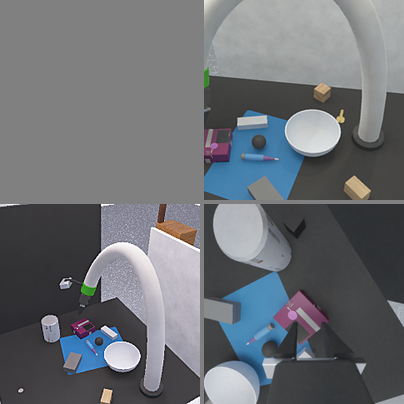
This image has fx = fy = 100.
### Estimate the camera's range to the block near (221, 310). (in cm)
24 cm

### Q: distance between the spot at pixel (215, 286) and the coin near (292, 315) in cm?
23 cm

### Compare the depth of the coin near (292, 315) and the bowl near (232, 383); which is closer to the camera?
The coin

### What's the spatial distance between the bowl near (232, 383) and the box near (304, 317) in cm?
32 cm

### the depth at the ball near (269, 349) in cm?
23 cm

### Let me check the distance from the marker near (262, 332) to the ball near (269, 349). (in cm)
4 cm

